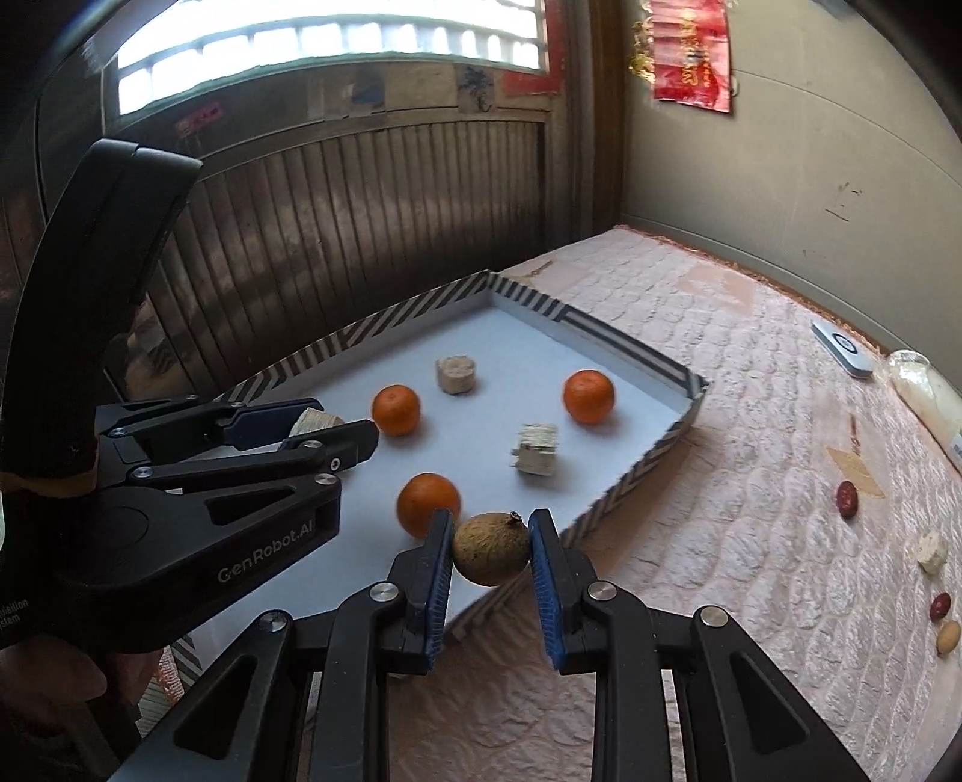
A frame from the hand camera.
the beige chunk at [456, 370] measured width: 2.6 cm.
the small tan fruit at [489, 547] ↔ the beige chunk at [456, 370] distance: 16.6 cm.
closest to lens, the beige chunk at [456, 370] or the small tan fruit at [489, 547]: The small tan fruit.
